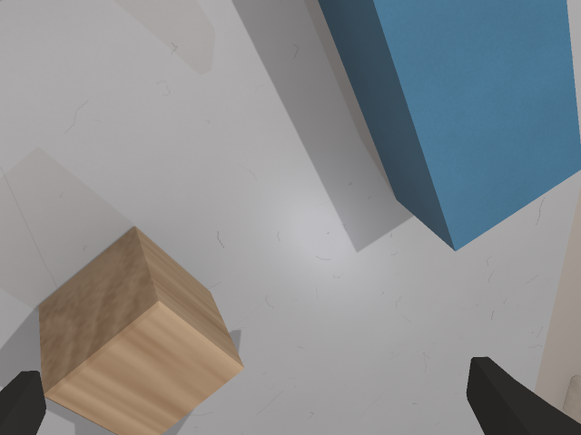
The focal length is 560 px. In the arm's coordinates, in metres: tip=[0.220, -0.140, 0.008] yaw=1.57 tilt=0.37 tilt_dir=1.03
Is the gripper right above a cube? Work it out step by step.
Cube: at (133, 341)
Going straight down, the gripper lands at: (194, 247)
Gap right in the picture ≈ -0.027 m
Gap up in the picture ≈ 0.003 m
Picture right, in the arm's axes = (cos(yaw), sin(yaw)) = (cos(1.57), sin(1.57)) = (0.001, 1.000)
Picture up, in the arm's axes = (-sin(yaw), cos(yaw)) = (-1.000, 0.001)
Move = gap right × picture right + gap up × picture up = -0.027 × (0.001, 1.000) + 0.003 × (-1.000, 0.001) = (-0.003, -0.027) m
New position = tip + move = (0.220, -0.140) + (-0.003, -0.027) = (0.217, -0.167) m
Distance to move = √((-0.003)² + (-0.027)²) = 0.027 m
Lined up (within 0.02 m)? 0.027 ≥ 0.02, so no
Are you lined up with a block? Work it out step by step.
Block: at (463, 102)
Going straight down, the gripper lands at: (194, 247)
Gap right in the picture ≈ 0.072 m
Gap up in the picture ≈ 0.054 m
Picture right, in the arm's axes = (cos(yaw), sin(yaw)) = (cos(1.57), sin(1.57)) = (0.001, 1.000)
Picture up, in the arm's axes = (-sin(yaw), cos(yaw)) = (-1.000, 0.001)
Move = gap right × picture right + gap up × picture up = 0.072 × (0.001, 1.000) + 0.054 × (-1.000, 0.001) = (-0.054, 0.072) m
New position = tip + move = (0.220, -0.140) + (-0.054, 0.072) = (0.166, -0.068) m
Distance to move = √((-0.054)² + 0.072²) = 0.090 m
Lined up (within 0.02 m)? 0.090 ≥ 0.02, so no
